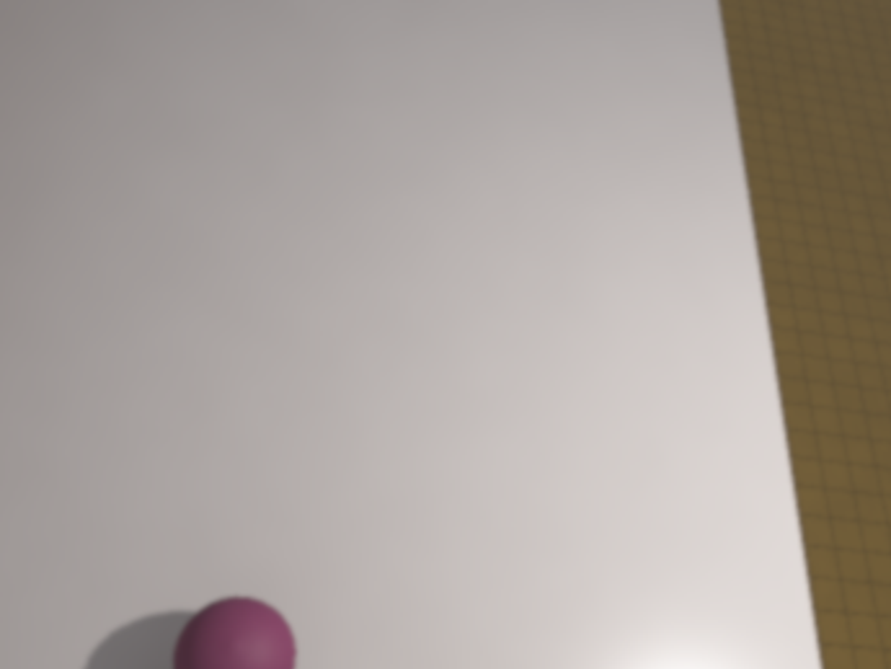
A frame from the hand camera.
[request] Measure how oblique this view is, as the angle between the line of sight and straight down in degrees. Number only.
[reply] 34
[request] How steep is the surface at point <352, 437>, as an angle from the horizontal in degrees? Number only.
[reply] 0
